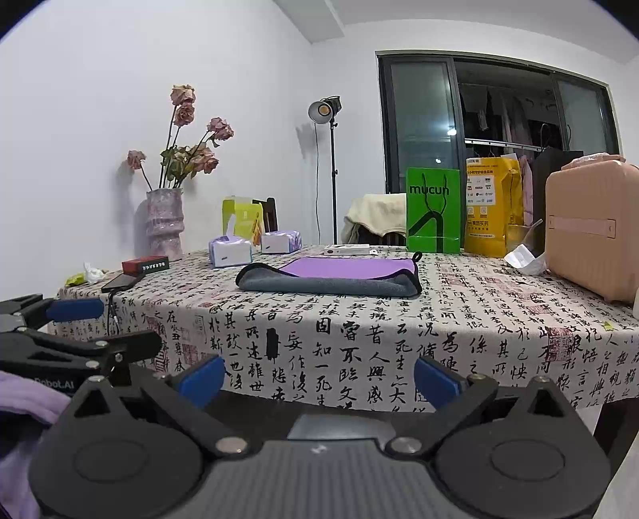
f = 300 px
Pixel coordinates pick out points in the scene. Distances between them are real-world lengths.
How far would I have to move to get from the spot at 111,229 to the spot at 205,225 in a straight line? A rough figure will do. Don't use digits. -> four hundred eighty-six millimetres
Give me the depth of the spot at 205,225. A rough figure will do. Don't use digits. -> one thousand one hundred ninety-seven millimetres
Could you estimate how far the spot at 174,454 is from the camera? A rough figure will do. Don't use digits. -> forty-seven millimetres
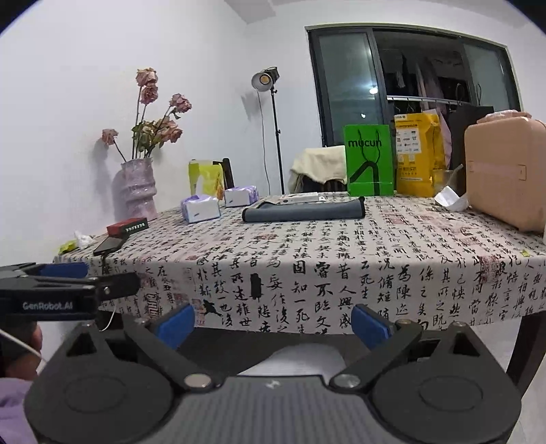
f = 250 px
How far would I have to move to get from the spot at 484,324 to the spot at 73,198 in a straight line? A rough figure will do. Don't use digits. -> one thousand ninety-eight millimetres
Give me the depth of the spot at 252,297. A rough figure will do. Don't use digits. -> three hundred eighty-one millimetres
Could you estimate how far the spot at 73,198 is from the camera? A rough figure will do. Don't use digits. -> six hundred thirty-nine millimetres
